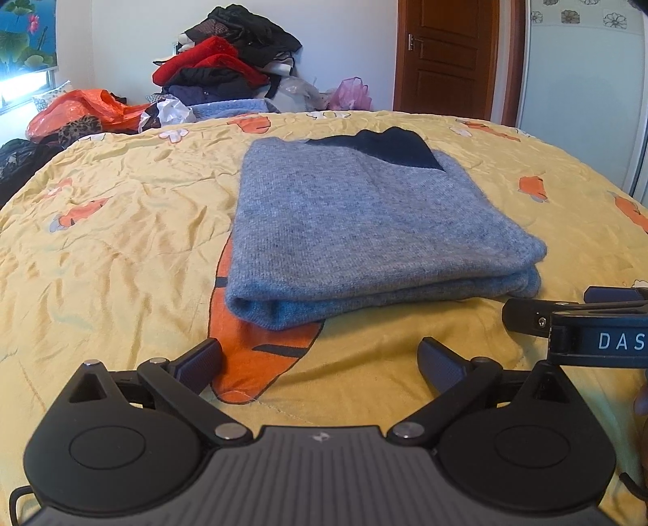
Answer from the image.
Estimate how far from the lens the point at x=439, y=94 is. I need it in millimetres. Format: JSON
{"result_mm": 2048}

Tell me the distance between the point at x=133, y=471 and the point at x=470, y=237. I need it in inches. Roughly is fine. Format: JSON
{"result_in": 8}

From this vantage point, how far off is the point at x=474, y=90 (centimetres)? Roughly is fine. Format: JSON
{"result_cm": 200}

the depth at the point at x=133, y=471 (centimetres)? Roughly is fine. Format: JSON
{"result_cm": 4}

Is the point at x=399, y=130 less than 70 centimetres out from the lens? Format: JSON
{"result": true}

